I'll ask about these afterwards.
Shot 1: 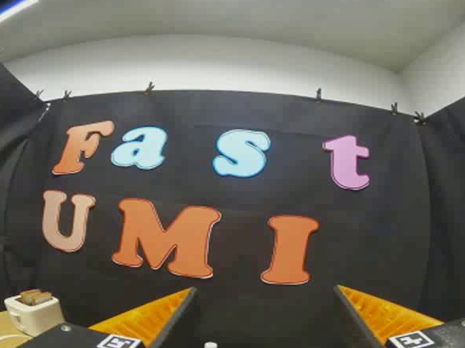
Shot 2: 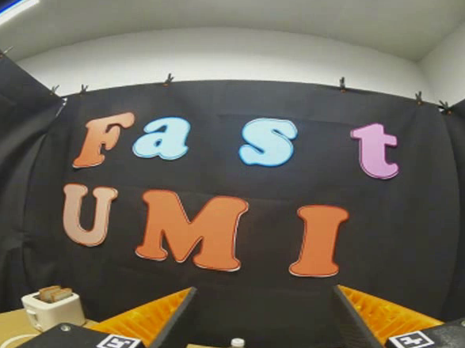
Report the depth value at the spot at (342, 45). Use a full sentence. From the lens, the spot at (342, 45) is about 161.9cm away.
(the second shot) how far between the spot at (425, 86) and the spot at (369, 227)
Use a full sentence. The 3D distance between the spot at (425, 86) and the spot at (369, 227) comes to 168.3cm.
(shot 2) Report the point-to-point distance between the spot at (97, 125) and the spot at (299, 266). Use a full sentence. Measured in 3D, the distance from the spot at (97, 125) to the spot at (299, 266) is 98.8cm.
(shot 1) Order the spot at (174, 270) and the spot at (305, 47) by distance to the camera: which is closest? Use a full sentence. Of the spot at (174, 270) and the spot at (305, 47), the shallower in depth is the spot at (174, 270).
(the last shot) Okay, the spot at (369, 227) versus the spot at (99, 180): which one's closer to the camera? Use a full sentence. Of the spot at (369, 227) and the spot at (99, 180), the camera is closer to the spot at (369, 227).
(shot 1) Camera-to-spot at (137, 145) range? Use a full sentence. Seen from the camera, the spot at (137, 145) lies at a depth of 91.1cm.
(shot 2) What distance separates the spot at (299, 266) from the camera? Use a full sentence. From where the picture was taken, the spot at (299, 266) is about 69.7cm away.
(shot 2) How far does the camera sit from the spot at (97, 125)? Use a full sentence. The depth of the spot at (97, 125) is 97.4cm.
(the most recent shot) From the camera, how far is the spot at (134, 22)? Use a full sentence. Measured from the camera, the spot at (134, 22) is 158.0cm away.
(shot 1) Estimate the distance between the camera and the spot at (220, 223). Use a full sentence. Looking through the camera, the spot at (220, 223) is about 78.5cm away.
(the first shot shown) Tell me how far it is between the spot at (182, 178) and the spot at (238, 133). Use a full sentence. As the crow flies, the spot at (182, 178) to the spot at (238, 133) is 26.5cm.
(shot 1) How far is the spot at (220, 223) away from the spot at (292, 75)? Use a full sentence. The straight-line distance between the spot at (220, 223) and the spot at (292, 75) is 133.0cm.
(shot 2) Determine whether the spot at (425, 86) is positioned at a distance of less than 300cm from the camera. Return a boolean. True
